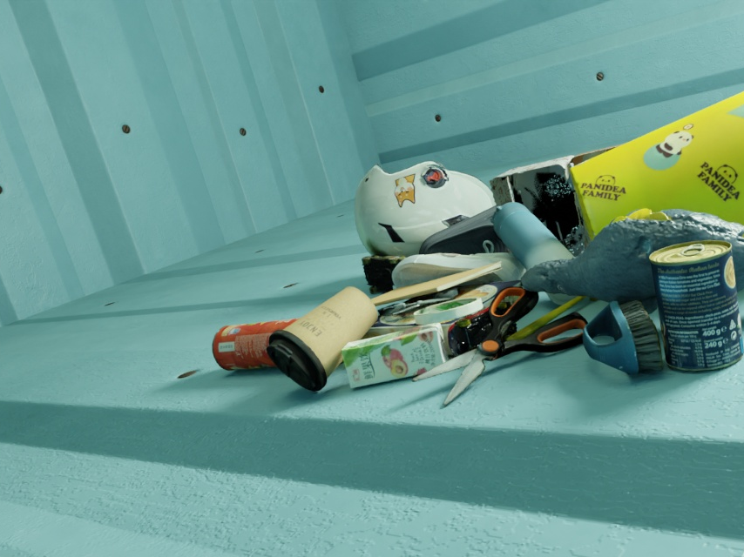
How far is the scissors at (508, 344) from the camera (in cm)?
92.3
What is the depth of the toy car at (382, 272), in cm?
145.4
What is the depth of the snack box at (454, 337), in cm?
109.9
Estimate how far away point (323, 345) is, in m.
0.970
